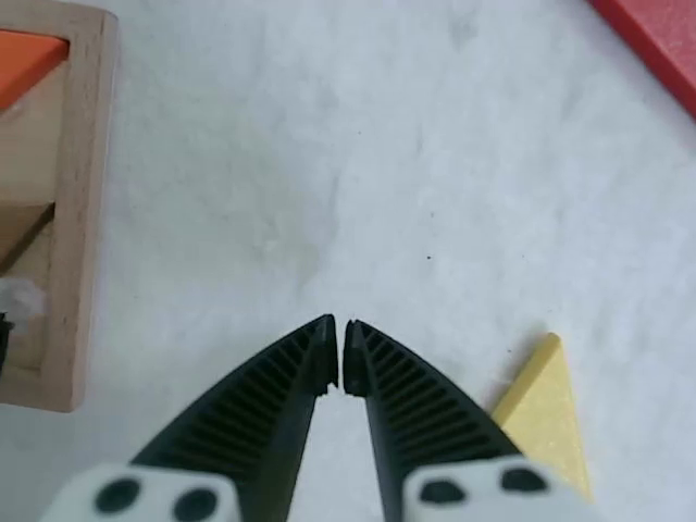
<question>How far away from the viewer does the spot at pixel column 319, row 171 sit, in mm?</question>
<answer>Approximately 156 mm</answer>
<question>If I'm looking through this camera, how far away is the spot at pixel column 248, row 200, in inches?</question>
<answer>Approximately 6.2 in</answer>
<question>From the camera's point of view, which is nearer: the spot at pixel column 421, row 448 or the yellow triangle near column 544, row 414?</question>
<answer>The spot at pixel column 421, row 448</answer>
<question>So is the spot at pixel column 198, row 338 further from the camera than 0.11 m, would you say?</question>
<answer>Yes</answer>
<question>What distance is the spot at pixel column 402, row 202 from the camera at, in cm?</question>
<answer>Approximately 15.7 cm</answer>
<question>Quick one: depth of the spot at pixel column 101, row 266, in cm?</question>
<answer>Approximately 16.1 cm</answer>
